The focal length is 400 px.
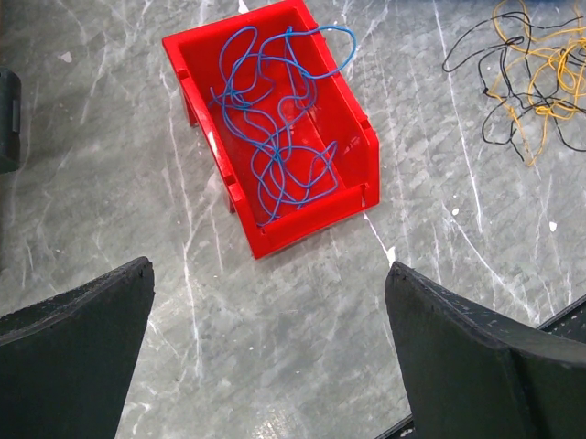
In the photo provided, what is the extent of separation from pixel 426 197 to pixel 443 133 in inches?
2.88

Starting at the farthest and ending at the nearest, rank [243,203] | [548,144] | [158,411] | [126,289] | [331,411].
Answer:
[548,144], [331,411], [158,411], [243,203], [126,289]

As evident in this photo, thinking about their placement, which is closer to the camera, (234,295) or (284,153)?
(234,295)

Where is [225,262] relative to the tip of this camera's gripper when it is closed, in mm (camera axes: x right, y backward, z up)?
(-50, -197, -19)

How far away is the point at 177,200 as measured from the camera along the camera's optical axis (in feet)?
1.15

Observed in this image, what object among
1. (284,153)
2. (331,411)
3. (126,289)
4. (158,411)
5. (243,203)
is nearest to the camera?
(126,289)

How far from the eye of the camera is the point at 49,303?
0.317ft

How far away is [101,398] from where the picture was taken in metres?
0.10

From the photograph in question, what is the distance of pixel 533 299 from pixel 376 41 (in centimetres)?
30.5

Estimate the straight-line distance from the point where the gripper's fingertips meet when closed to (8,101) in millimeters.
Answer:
165

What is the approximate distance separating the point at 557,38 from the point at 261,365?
0.48 metres

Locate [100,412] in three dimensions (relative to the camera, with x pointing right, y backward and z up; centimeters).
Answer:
(-5.2, -10.4, -5.2)

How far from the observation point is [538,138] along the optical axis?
16.72 inches

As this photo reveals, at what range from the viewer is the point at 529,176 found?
413 mm

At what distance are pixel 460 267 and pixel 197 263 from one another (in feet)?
0.81

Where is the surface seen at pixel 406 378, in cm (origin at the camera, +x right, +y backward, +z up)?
(3.6, -12.3, -5.0)

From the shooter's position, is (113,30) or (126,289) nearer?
(126,289)

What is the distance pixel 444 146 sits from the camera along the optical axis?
15.92 inches

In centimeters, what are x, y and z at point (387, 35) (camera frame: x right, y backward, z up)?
(10.1, -42.2, 19.7)

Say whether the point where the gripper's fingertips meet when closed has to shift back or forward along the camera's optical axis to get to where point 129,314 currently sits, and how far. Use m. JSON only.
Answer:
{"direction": "back", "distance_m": 0.025}

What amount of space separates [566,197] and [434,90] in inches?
6.98

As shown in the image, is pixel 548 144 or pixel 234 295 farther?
pixel 548 144

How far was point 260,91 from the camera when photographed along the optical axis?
0.38 meters

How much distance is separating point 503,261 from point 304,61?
0.27m

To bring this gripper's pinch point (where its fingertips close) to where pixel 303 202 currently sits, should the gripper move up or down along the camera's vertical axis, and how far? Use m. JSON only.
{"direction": "up", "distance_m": 0.034}

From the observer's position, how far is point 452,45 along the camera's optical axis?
0.43 metres

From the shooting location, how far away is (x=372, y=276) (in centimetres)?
36.4
